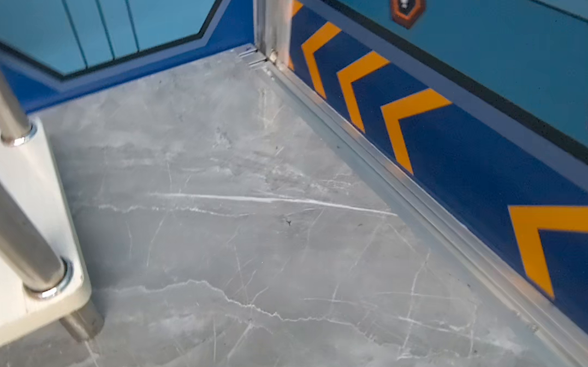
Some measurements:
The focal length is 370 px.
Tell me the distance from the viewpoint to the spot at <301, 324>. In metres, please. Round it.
0.27 metres
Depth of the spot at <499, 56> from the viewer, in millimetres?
336 millimetres
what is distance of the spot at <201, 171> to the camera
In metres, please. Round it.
0.37 metres
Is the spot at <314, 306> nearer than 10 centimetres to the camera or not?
No
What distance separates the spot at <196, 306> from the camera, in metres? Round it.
0.27 metres
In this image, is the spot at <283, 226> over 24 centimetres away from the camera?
Yes
